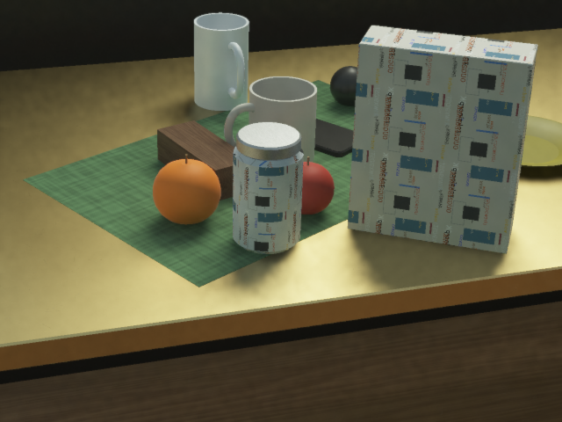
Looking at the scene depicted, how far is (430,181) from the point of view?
118.9 cm

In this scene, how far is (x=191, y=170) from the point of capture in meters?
1.209

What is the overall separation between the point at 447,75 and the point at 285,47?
2.511 feet

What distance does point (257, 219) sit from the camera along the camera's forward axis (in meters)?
1.163

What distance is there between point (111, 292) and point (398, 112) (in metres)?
0.340

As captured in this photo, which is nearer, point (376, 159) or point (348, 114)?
point (376, 159)

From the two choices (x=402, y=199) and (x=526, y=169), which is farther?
(x=526, y=169)

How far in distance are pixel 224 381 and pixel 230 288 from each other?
0.933 m

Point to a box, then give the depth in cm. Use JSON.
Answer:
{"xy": [439, 136], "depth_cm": 116.3}

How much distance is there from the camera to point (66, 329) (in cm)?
105.7

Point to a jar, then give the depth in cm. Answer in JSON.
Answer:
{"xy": [267, 187], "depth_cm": 114.5}

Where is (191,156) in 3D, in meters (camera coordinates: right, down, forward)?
(-0.102, -0.063, 1.308)

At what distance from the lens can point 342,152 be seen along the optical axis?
55.06 inches

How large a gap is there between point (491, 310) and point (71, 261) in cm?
127.0

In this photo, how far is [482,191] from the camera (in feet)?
3.863

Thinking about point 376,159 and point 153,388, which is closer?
point 376,159

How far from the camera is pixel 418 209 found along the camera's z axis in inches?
47.52

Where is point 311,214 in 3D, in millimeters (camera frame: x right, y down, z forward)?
(34, 4, 1268)

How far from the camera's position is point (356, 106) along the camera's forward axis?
117.4 cm
